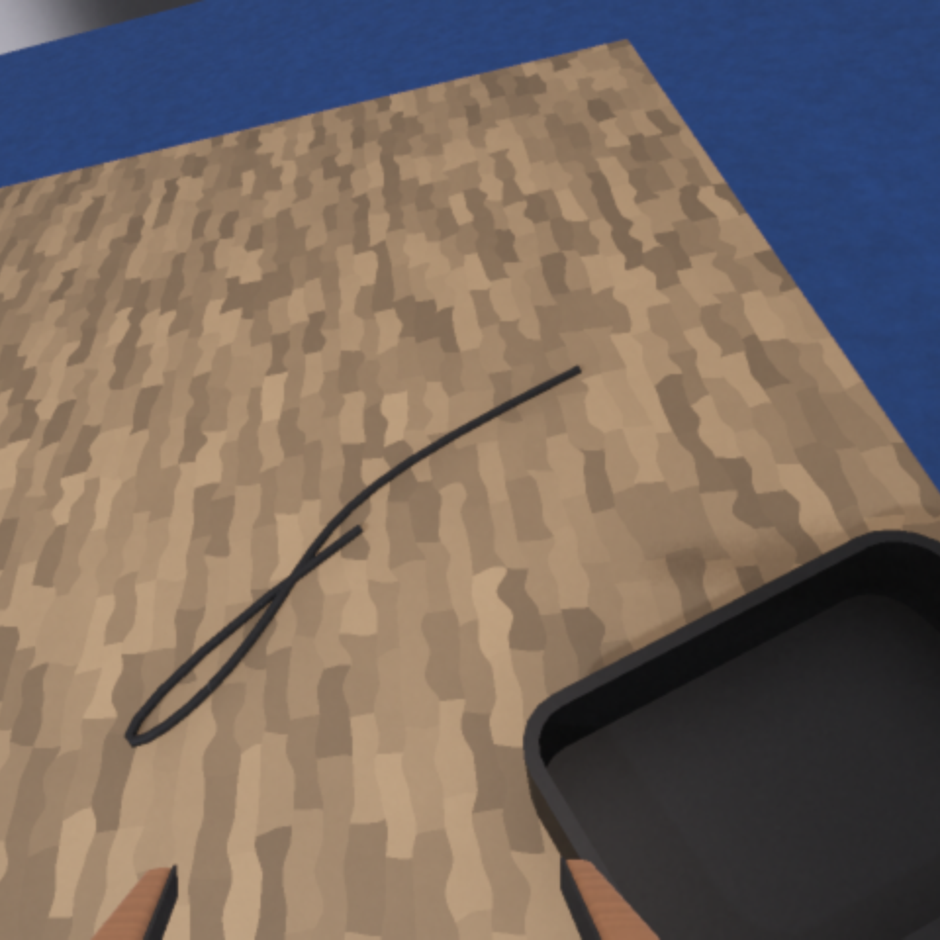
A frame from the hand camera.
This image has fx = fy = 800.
What distance lies between the tray seen at 788,756 and the tips of the gripper? Roughly is fine. Use a full sentence. The gap between the jaw tips and the tray seen at 788,756 is about 10 in.
Q: lateral offset of the surface at 51,868 from the end effector's fingertips. Roughly is fine. Use a full sentence. Taken left-right from the claw, the surface at 51,868 is located 5 in to the left.
Is the surface at 580,641 left or right of the gripper, and by how much? Roughly is fine. Use a full sentence. Seen from the wrist camera, the surface at 580,641 is offset from the fingertips by 4 in to the right.
